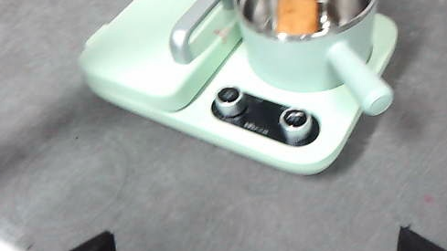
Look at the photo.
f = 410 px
For the fingers to point straight at the orange-brown potato at column 296, row 11, how much horizontal and vertical travel is needed? That's 1.7 inches to the right and 1.8 inches up.
